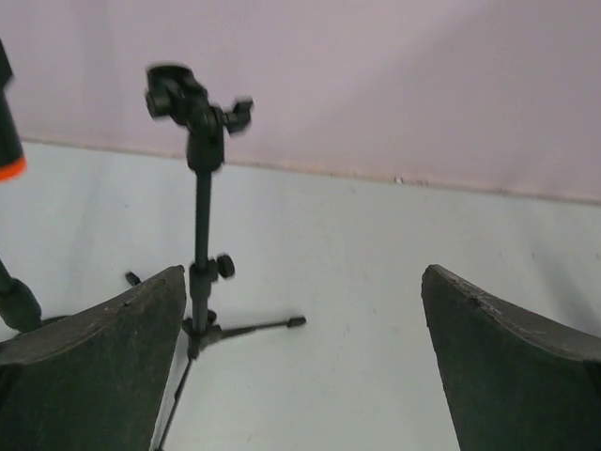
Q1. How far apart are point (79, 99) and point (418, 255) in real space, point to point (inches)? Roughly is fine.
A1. about 21 inches

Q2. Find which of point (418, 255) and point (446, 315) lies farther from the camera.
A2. point (418, 255)

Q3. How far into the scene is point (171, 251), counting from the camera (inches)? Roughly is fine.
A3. about 20 inches

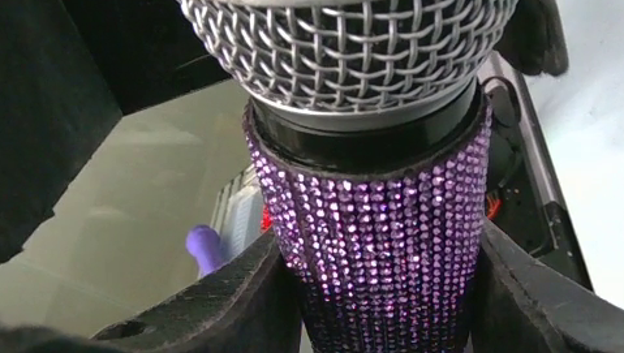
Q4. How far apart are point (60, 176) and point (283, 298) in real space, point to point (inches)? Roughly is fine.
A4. about 2 inches

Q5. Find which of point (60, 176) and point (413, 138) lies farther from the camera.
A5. point (60, 176)

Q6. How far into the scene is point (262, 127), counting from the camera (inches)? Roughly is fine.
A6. about 3 inches

